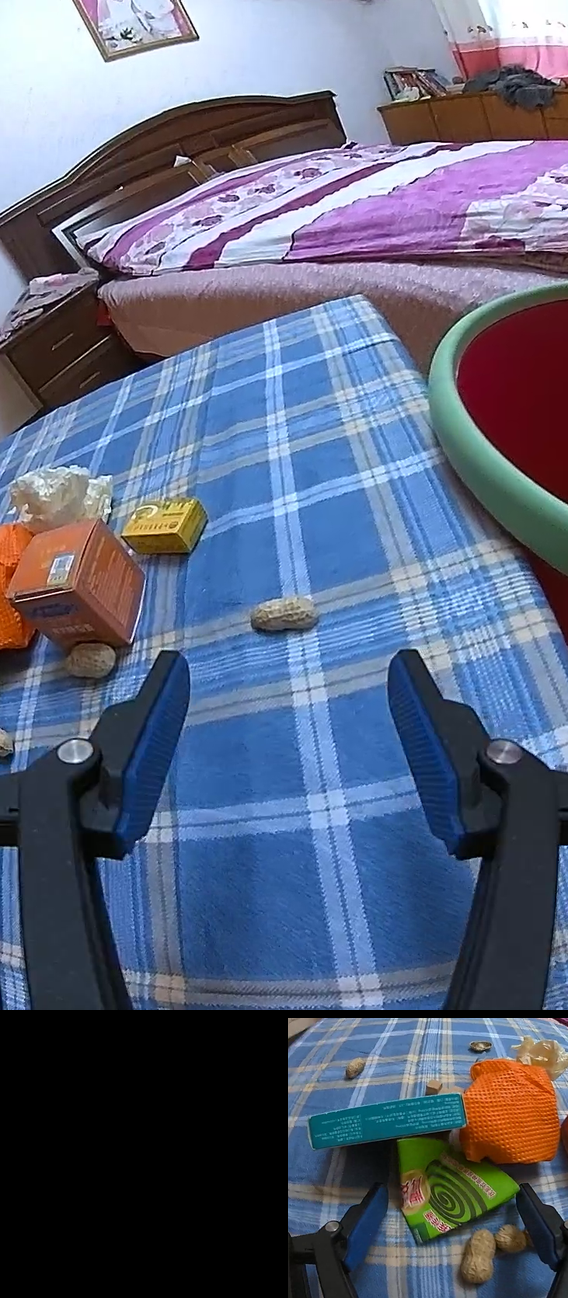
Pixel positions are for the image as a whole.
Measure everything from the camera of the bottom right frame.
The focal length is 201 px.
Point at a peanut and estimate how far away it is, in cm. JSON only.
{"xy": [478, 1255], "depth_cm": 9.1}
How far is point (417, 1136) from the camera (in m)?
0.11
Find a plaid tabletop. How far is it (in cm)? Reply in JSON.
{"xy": [293, 1177], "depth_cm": 11.5}
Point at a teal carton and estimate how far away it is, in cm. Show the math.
Position in the image: (387, 1121)
Endpoints: (383, 1102), (389, 1139)
Size in the image = sqrt((389 - 383)**2 + (1139 - 1102)**2) = 37 px
Real size ~ 1.9 cm
Depth = focal length * real size / size in the image = 201 * 1.9 / 37 = 10.3 cm
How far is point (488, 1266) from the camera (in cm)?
8.7
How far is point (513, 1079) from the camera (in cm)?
12.5
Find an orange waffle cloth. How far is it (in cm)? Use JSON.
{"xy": [512, 1121], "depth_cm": 11.6}
